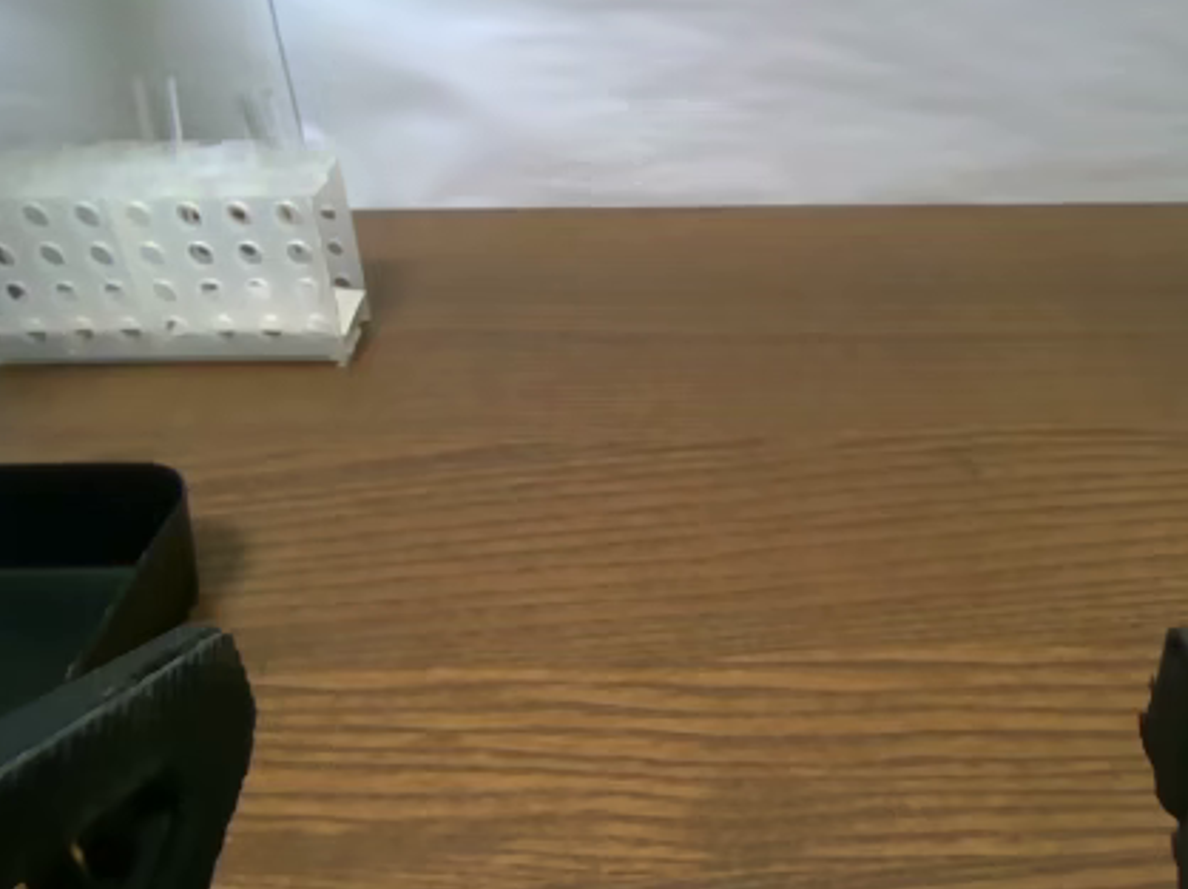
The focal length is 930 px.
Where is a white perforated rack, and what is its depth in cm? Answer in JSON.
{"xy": [135, 248], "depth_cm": 41.8}
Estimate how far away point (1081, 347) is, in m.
0.49
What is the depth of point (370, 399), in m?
0.43
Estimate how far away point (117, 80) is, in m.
0.56
